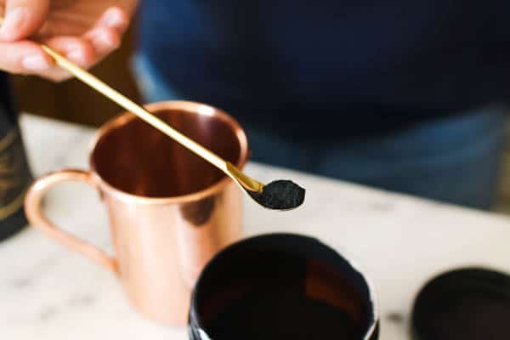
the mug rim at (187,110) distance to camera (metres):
0.58
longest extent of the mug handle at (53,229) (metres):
0.07
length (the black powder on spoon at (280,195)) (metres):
0.02
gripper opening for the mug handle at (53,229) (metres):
0.04
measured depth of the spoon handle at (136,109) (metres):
0.49
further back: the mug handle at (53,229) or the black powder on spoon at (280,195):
mug handle
